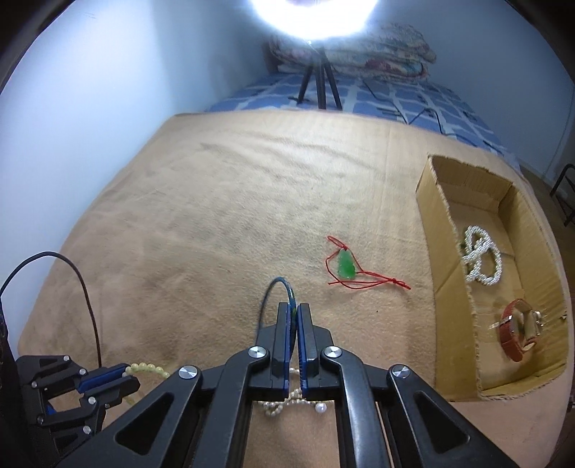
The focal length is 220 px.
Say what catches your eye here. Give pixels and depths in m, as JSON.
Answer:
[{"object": "cardboard box", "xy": [449, 266], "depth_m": 0.147}]

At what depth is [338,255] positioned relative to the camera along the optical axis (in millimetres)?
215

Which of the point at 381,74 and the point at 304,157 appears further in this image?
the point at 381,74

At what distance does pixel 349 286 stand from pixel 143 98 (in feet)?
2.03

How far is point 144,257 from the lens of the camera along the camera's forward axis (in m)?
0.24

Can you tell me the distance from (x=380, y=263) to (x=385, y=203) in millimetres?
88

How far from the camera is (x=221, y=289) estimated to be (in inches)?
8.09

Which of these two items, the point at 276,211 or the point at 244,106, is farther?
the point at 244,106

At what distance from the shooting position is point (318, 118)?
392 mm

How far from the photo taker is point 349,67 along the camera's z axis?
70.1 cm

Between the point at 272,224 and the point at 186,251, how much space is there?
10.4 centimetres

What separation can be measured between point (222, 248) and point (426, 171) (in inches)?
9.76

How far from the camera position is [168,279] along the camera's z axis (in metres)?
0.22

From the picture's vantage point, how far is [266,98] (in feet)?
1.84

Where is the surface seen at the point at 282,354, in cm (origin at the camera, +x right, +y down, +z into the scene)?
(-0.2, 4.0, 7.9)

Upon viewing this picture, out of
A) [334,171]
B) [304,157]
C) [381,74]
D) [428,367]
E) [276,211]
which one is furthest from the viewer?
[381,74]

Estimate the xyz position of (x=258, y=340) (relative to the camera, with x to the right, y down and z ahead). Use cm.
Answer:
(-1.3, 3.8, 8.8)

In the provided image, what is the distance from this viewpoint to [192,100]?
526 mm
